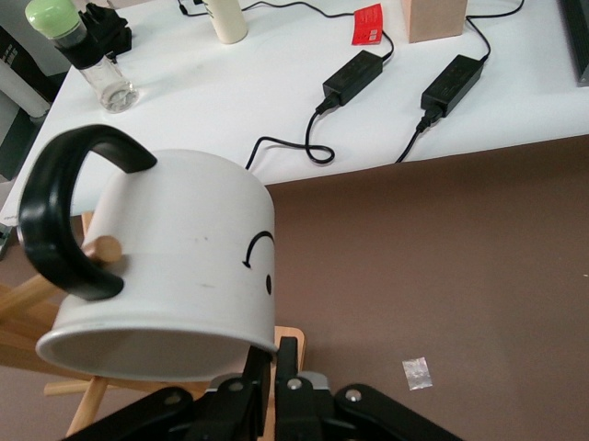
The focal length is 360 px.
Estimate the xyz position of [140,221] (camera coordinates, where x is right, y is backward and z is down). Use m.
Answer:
(-0.059, -0.134, -0.001)

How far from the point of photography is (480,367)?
365mm

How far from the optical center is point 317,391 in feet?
0.40

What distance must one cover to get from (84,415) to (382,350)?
0.990 ft

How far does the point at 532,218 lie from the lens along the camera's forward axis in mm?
433

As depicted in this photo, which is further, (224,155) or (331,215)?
(224,155)

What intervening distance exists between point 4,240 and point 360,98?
2.135 feet

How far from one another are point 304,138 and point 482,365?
0.40 meters

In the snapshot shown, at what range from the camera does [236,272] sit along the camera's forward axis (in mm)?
136

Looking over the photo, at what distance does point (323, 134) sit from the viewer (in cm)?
57.9

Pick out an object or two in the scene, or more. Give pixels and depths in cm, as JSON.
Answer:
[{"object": "stand peg", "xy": [109, 250], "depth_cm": 12.0}, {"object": "handle", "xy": [64, 220], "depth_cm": 9.8}]

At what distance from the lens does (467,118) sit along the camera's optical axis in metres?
0.54

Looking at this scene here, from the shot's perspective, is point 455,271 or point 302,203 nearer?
point 455,271

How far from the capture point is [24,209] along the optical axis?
0.10 meters

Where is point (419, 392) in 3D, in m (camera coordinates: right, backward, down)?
(0.126, -0.365, 0.174)

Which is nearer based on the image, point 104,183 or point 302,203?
point 302,203

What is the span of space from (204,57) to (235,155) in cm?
30.8

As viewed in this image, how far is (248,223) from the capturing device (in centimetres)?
15.1
